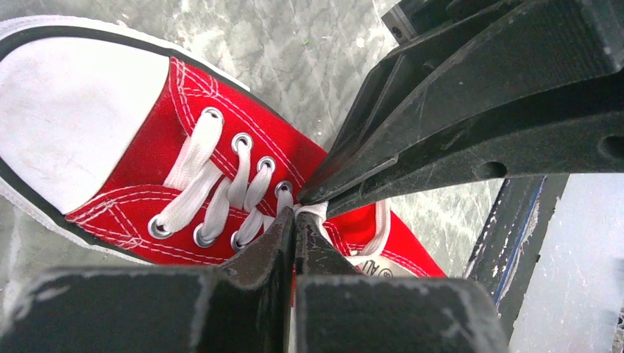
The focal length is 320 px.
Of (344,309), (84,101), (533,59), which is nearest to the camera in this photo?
(344,309)

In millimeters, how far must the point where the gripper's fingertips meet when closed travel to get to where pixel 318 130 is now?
75

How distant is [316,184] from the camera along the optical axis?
0.140m

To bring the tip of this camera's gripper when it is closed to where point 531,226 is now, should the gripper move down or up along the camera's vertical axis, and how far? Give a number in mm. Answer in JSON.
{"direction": "down", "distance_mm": 40}

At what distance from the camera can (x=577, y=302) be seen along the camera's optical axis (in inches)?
18.22

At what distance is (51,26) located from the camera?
96mm

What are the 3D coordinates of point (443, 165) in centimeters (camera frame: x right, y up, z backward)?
(4.6, 0.5, -11.1)

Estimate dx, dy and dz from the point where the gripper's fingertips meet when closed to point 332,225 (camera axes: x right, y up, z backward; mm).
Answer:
(17, -6, -11)

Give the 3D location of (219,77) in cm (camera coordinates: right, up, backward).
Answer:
(-4.0, 4.4, -13.7)

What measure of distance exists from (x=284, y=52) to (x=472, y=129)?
0.125m

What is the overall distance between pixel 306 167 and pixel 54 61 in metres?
0.102

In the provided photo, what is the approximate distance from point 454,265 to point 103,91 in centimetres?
29.6

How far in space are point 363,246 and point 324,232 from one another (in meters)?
0.028

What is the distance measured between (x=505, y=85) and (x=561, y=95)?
15mm

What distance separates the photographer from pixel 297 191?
156mm

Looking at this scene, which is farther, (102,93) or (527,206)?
(527,206)

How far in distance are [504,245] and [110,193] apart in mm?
369

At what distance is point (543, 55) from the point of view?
75 millimetres

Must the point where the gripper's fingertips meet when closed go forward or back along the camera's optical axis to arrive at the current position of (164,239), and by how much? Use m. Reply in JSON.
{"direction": "back", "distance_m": 0.034}

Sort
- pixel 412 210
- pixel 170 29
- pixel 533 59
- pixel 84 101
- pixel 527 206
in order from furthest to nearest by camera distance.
pixel 527 206 > pixel 412 210 > pixel 170 29 > pixel 84 101 > pixel 533 59

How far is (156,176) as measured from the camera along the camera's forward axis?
0.116 m

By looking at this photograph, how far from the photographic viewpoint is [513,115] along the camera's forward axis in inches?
3.72

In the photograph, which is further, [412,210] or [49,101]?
[412,210]

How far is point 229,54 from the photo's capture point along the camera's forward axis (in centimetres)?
17.2

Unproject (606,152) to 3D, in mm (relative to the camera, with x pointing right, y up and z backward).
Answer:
(78, 7, -83)

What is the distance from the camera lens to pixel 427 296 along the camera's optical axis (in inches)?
1.29

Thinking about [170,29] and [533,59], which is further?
[170,29]
